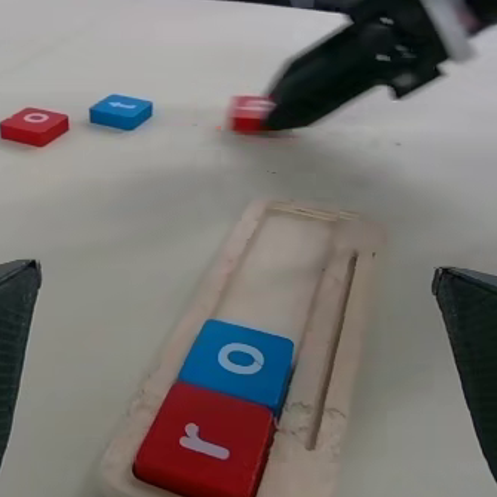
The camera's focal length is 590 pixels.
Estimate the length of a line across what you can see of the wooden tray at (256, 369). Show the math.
Physical size ≈ 6.5 cm
Edges: (169, 338), (349, 403)
Size in the image = sqrt((349 - 169)^2 + (403 - 338)^2) = 191 px
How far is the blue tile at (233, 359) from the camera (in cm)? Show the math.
Physical size ≈ 3.2 cm
Edges: (193, 344), (288, 380)
Size in the image = sqrt((288 - 193)^2 + (380 - 344)^2) = 102 px
Distance = focal length * physical size / size in the image = 590 * 3.2 / 102 = 18.5 cm
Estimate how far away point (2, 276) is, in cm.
8.9
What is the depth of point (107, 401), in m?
0.191
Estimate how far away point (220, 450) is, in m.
0.156
